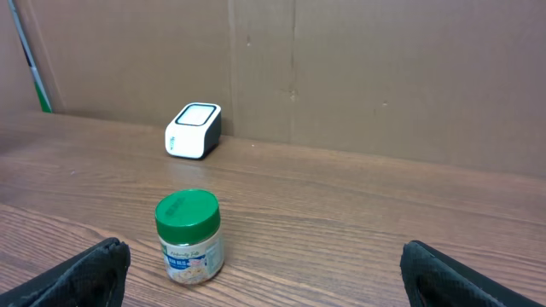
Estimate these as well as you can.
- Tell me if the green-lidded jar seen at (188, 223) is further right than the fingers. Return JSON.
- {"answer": false}
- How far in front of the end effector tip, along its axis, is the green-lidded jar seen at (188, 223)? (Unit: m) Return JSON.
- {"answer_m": 0.144}
